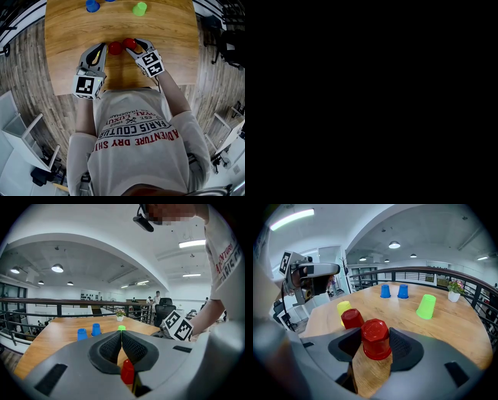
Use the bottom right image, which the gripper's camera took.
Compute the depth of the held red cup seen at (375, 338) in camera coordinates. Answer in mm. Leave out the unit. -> 76
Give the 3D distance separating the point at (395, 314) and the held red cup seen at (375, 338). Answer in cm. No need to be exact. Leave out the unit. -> 17
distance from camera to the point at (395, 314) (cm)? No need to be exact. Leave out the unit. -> 22
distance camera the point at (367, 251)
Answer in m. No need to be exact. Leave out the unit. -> 4.20
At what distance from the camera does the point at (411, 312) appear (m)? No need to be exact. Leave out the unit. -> 0.22
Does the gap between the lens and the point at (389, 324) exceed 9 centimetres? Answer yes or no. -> Yes
